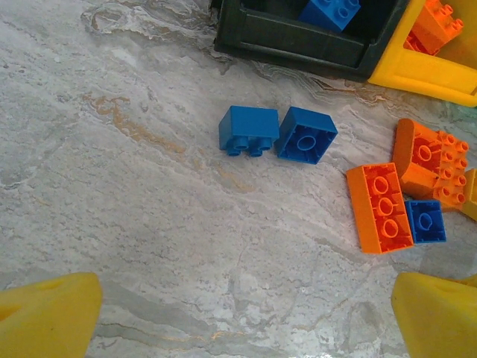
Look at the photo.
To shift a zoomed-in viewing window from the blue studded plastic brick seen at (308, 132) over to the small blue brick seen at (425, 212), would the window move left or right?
right

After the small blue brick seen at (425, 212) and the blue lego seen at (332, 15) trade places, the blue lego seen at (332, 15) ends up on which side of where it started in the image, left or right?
right

